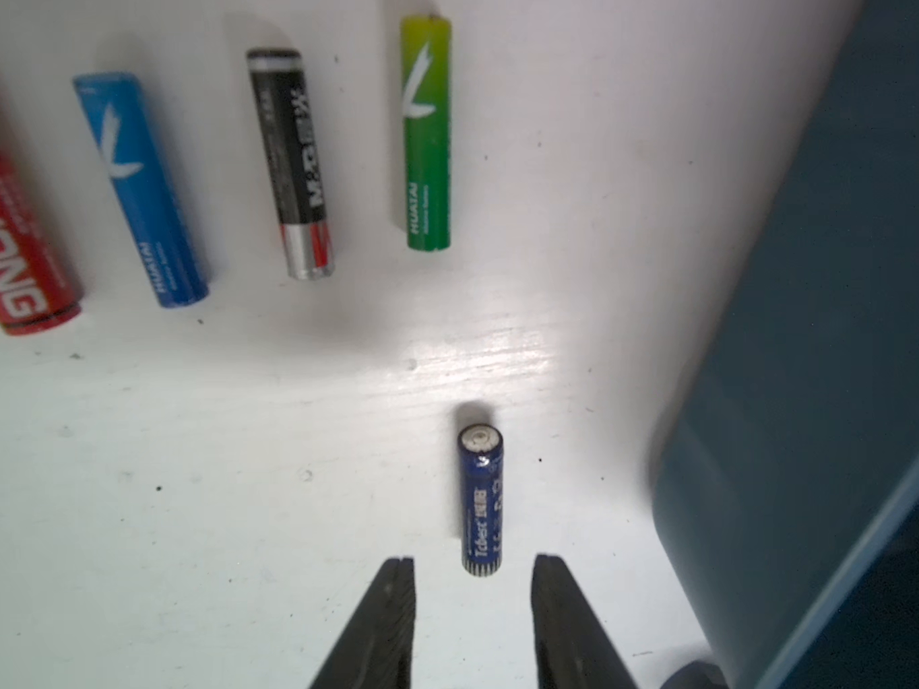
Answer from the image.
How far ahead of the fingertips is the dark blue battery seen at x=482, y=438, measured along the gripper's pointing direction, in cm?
3.9
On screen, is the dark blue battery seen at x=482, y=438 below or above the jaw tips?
above
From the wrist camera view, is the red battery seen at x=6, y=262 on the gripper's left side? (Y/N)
Y
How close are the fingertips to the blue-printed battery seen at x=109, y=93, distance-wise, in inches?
4.4
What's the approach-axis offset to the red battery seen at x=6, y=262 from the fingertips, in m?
0.021
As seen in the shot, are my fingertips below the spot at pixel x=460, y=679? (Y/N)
N
